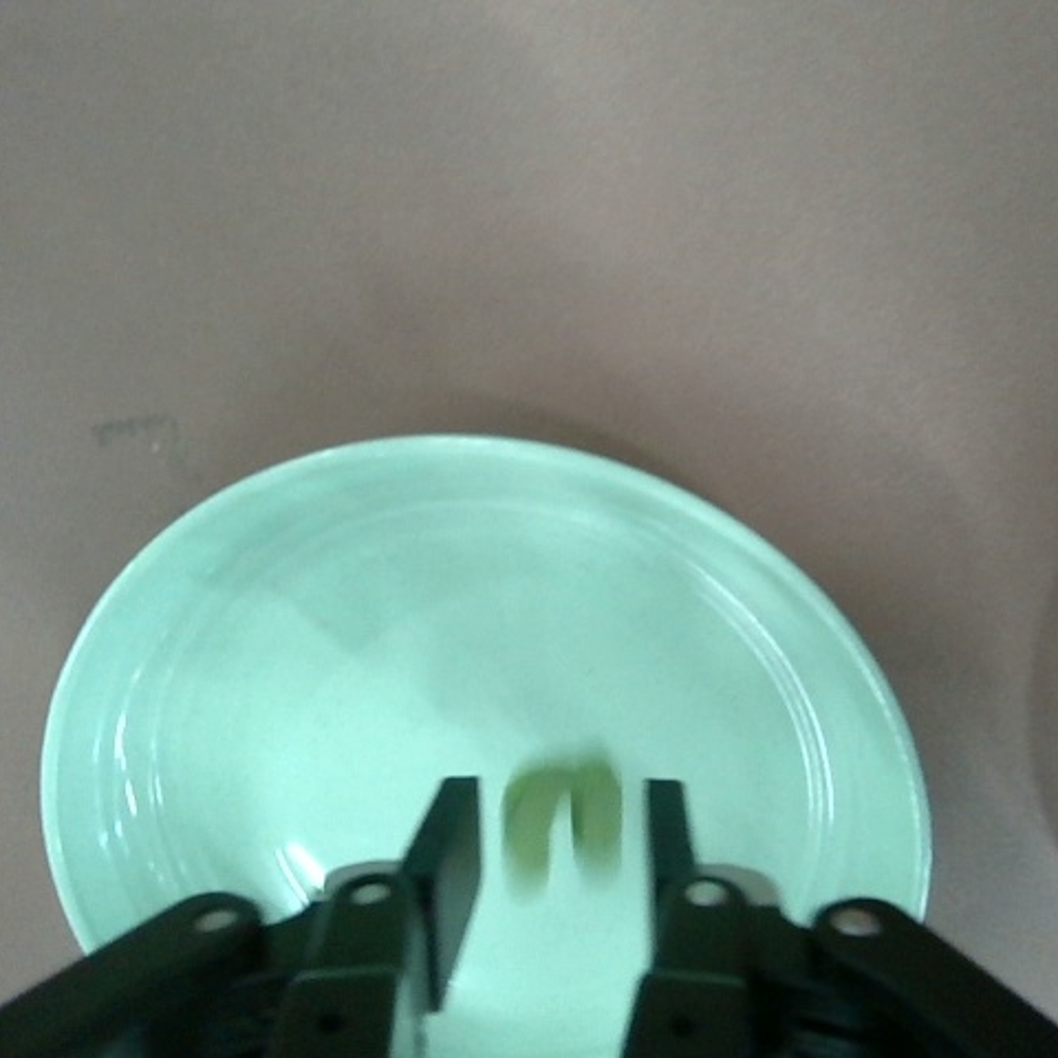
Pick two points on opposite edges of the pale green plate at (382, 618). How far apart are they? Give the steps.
Actual span ≈ 18.3 cm
Opposite edges: (45, 747), (911, 747)
Span in the image = 911 - 45 = 866 px
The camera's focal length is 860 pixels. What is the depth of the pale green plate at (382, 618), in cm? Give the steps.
Depth = focal length · actual span / span in the image = 860 · 18.3 / 866 = 18.2 cm
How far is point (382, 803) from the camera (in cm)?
20.3
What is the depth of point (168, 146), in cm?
17.4
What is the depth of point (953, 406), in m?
0.181
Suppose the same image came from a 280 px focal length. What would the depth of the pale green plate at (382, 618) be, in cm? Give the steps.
Depth = focal length · actual span / span in the image = 280 · 18.3 / 866 = 5.9 cm
